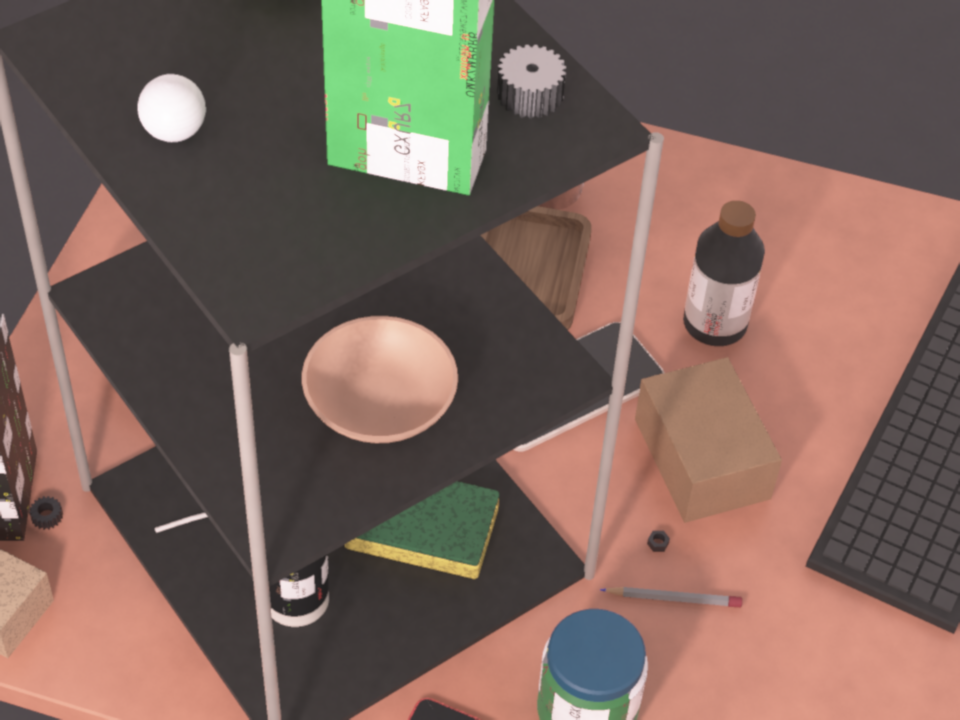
From the camera, the sponge at pixel x=438, y=531 is more distant than the gear at pixel x=531, y=81 by 0.39 metres.
The camera is separated from the bowl at pixel x=379, y=379 by 1.38 metres.
The distance from the camera to the jar at pixel x=592, y=668 is 1.43 metres.
From the viewpoint of this photo, the surface at x=219, y=231 is 1.13 metres away.
